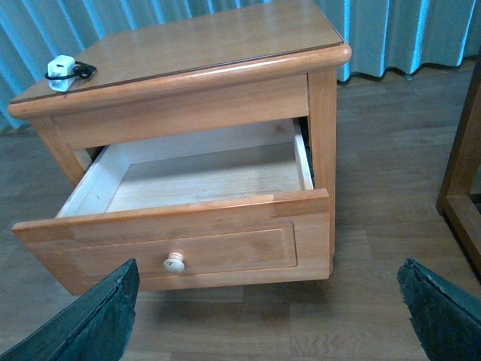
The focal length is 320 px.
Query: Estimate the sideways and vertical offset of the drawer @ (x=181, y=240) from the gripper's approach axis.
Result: Left: 7.4 centimetres, down: 16.2 centimetres.
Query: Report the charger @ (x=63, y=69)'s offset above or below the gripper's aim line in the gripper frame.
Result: Up: 0.5 centimetres.
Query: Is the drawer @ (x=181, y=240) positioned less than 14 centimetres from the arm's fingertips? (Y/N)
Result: N.
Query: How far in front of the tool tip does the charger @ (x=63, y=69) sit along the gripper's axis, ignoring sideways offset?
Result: About 37.0 centimetres.
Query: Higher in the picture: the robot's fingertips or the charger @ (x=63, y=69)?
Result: The charger @ (x=63, y=69).
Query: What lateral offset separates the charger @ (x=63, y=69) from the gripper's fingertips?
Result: Left: 24.1 centimetres.
